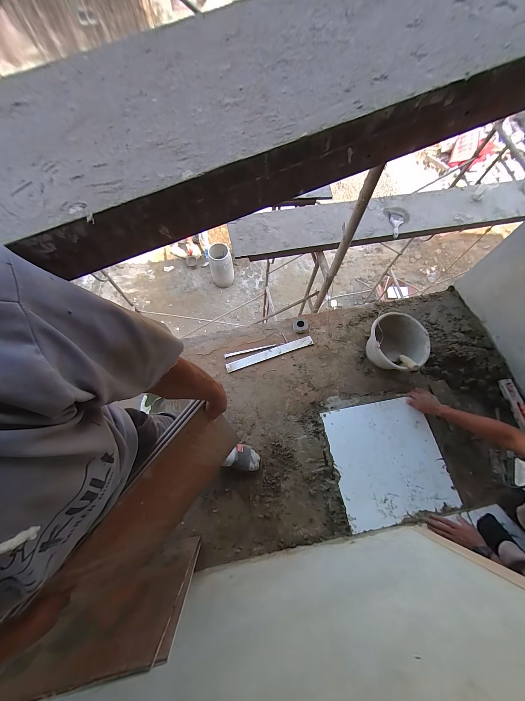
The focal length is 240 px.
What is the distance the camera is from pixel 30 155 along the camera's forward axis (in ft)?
0.776

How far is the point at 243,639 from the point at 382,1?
113.3cm

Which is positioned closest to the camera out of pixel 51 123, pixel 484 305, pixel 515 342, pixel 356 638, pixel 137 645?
pixel 51 123

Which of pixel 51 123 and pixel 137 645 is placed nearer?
pixel 51 123

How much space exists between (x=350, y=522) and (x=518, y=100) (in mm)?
1265

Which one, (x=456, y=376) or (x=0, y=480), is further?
(x=456, y=376)

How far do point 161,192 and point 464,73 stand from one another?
0.281 metres

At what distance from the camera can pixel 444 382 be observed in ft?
4.255

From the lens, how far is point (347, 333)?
1.419 meters

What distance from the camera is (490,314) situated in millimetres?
1378

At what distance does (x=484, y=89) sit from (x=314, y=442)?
1172mm

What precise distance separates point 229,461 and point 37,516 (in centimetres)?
94.7

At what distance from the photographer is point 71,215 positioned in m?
0.199

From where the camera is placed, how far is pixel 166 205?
0.211m

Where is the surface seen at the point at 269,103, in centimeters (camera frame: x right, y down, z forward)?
(0.6, -22.9, 22.6)

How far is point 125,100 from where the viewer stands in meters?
0.255

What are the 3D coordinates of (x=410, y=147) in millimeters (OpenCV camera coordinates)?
(152, -208, 250)

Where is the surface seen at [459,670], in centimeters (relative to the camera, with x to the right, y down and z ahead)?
(32.7, 53.1, 40.5)

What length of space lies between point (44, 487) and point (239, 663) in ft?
2.140

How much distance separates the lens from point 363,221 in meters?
1.513

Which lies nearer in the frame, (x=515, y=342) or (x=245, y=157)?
(x=245, y=157)

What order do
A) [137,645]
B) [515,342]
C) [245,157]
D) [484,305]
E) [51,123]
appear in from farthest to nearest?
[484,305] → [515,342] → [137,645] → [51,123] → [245,157]

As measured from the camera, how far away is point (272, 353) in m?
1.368
